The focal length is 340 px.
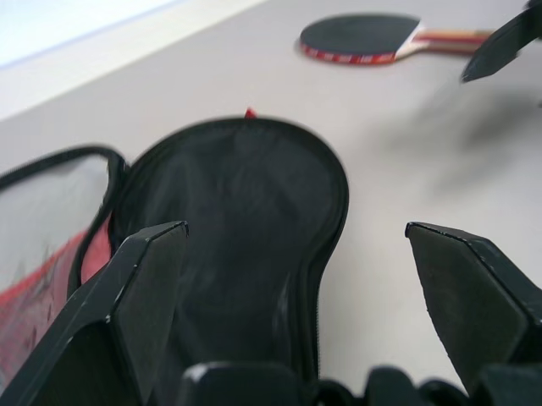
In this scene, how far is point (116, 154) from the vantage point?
306 mm

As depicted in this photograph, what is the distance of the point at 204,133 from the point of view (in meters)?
0.31

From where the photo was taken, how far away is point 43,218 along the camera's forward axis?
0.942 feet

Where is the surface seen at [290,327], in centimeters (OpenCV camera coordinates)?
(1.0, 6.7, 18.0)

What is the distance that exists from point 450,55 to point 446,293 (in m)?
0.40

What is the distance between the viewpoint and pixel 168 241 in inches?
3.50

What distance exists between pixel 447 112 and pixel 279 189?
182mm

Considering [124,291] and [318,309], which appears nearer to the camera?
[124,291]

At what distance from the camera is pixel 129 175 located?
0.28 m

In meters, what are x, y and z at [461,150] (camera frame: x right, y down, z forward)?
(0.155, -0.044, 0.273)

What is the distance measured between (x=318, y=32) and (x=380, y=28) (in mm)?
84

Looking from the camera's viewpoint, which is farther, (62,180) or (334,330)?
(62,180)

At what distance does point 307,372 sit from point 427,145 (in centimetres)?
21.1

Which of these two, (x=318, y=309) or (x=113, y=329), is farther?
(x=318, y=309)

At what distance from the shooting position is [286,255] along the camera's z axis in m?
0.21

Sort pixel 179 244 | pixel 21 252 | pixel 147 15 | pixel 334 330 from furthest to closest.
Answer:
pixel 147 15
pixel 21 252
pixel 334 330
pixel 179 244

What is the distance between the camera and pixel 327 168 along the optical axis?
0.864 ft

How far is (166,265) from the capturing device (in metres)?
0.09

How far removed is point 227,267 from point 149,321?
0.467 feet

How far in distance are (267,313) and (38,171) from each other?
28.2 centimetres

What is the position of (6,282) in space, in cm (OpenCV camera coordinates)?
(-19.8, 5.9, 24.5)

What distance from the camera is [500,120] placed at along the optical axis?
0.29 metres

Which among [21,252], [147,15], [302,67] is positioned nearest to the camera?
[21,252]
